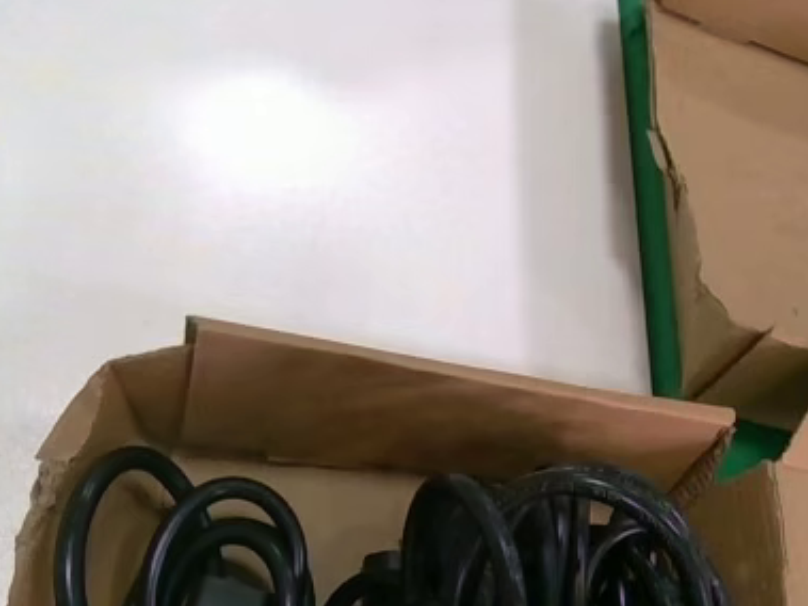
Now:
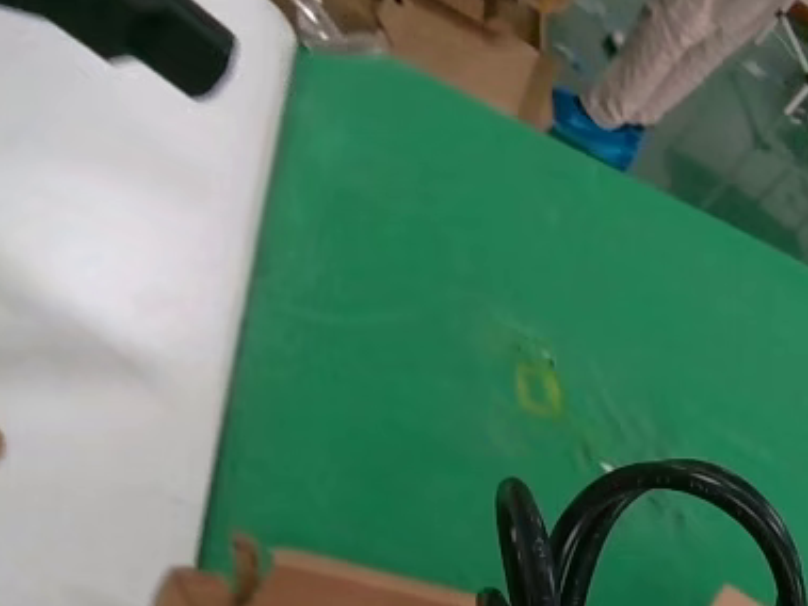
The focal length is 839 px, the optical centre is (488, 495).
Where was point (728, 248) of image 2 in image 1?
out of view
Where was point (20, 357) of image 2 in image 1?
out of view
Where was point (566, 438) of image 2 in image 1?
out of view
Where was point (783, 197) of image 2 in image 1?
out of view
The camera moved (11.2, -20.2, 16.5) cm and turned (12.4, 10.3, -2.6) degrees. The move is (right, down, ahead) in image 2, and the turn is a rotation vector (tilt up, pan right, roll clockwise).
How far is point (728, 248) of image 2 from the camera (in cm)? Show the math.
In image 1: out of view, so can't triangulate
Estimated depth ≈ 73.9 cm
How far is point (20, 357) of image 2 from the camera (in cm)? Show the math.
In image 1: out of view, so can't triangulate
Estimated depth ≈ 34.8 cm
